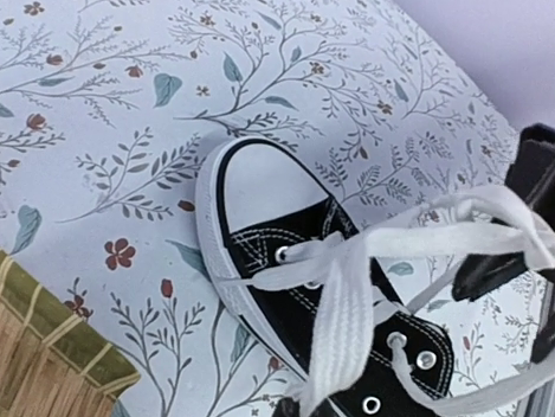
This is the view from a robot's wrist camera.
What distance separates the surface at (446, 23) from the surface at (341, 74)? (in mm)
312 millimetres

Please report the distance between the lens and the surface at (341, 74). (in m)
0.359 metres

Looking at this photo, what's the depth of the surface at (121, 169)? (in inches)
8.4 inches

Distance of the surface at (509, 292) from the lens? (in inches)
12.6 inches

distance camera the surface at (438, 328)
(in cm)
18.5 centimetres

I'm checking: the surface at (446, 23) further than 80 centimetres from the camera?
No

